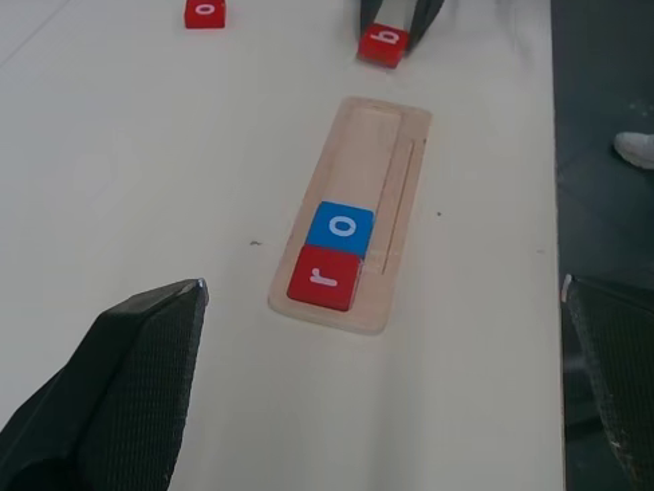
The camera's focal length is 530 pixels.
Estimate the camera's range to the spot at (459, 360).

approx. 25.5 cm

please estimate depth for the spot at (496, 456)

approx. 22.9 cm

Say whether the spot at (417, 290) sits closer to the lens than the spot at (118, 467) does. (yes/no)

no

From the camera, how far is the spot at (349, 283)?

approx. 27.3 cm

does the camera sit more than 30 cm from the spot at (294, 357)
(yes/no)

no

